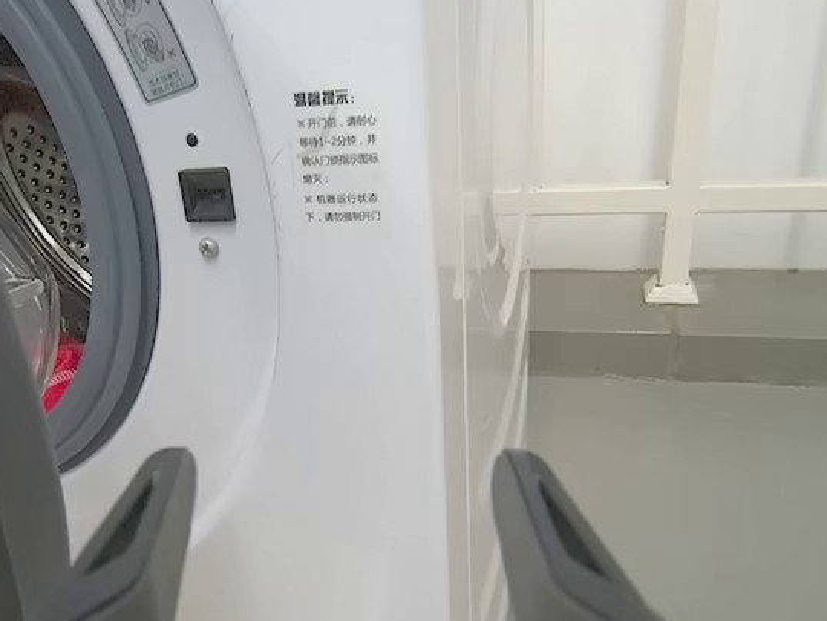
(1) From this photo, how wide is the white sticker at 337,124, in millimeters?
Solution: Roughly 32 millimeters.
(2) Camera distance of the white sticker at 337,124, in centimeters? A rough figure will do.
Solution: Roughly 27 centimeters.
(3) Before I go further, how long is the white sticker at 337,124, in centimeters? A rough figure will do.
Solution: Roughly 5 centimeters.
